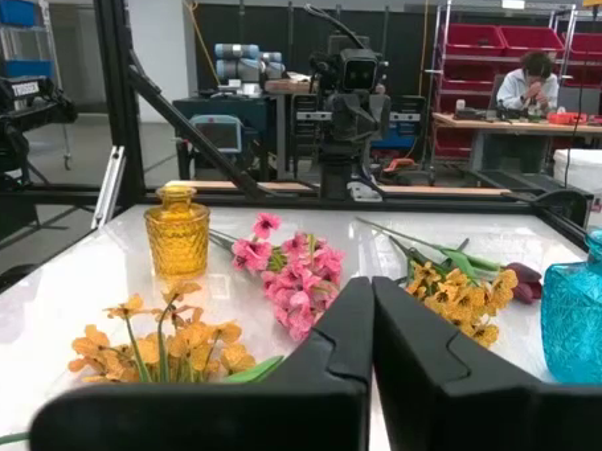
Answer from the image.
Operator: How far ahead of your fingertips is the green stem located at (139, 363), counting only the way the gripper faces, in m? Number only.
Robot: 0.153
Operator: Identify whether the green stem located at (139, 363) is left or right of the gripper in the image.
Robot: left
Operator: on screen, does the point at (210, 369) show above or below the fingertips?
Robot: below
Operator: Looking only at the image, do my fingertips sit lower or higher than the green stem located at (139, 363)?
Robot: higher
